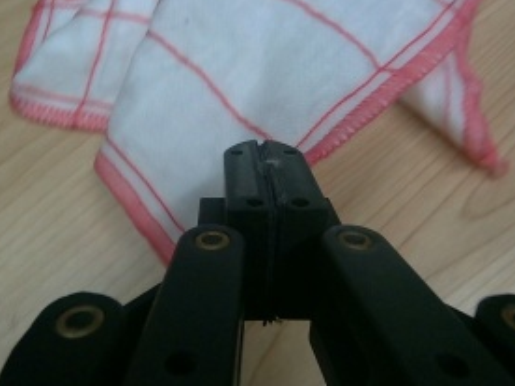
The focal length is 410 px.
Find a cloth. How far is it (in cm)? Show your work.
Pixel: (239, 40)
Endpoints: (12, 98), (478, 98)
Apparent size = 478 − 12 = 466 px
Physical size ≈ 18.3 cm
Distance = focal length × physical size / apparent size = 410 × 18.3 / 466 = 16.1 cm
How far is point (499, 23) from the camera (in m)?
0.168
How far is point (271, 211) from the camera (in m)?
0.080
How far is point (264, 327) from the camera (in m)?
0.121
